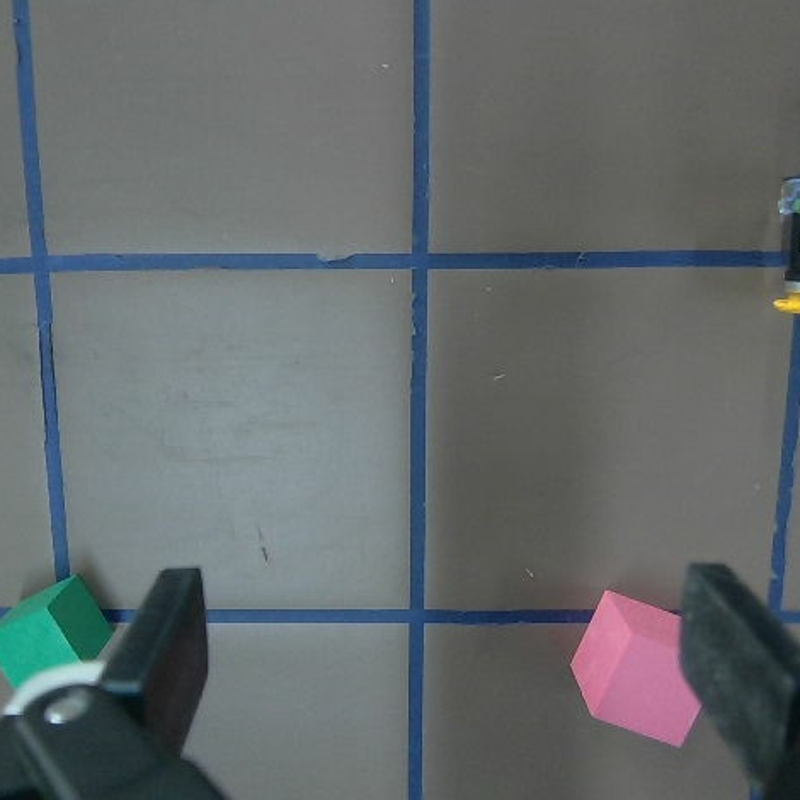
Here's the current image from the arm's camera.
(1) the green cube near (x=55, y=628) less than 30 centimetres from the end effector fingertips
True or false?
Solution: false
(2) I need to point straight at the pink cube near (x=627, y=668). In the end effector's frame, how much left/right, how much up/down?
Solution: right by 12.5 centimetres, down by 18.7 centimetres
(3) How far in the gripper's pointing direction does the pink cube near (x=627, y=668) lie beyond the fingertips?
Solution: approx. 28.0 centimetres
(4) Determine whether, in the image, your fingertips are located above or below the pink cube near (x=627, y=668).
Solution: above
